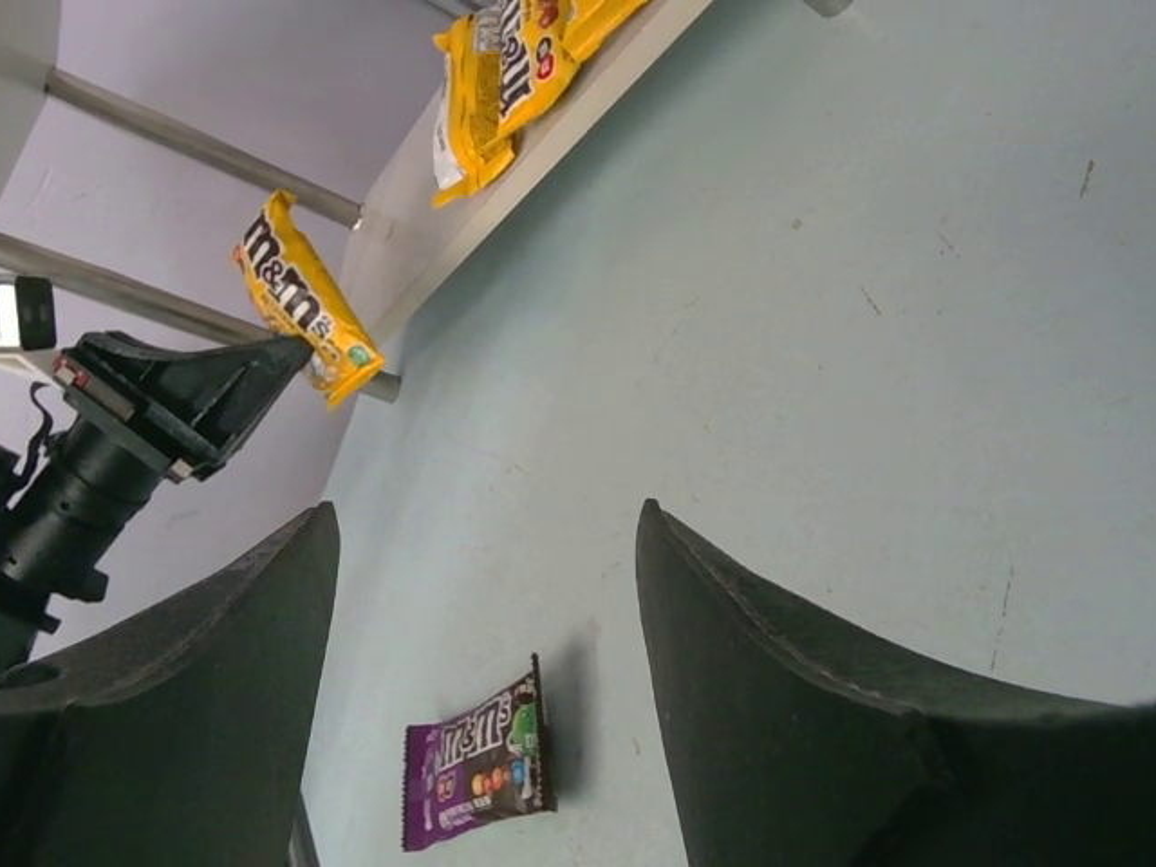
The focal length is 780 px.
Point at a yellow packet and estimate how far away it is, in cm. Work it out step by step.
Pixel: (297, 297)
Endpoints: (256, 219), (353, 393)
Apparent span = √((353 - 256)² + (393 - 219)²) = 199 px
Real span ≈ 11.3 cm
Distance = focal length · real span / apparent span = 780 · 11.3 / 199 = 44.3 cm
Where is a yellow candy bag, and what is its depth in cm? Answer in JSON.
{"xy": [540, 64], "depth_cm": 37.0}
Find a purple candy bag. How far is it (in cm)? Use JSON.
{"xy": [477, 775], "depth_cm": 35.4}
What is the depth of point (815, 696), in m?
0.068
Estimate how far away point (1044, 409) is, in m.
0.202
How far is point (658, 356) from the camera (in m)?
0.360
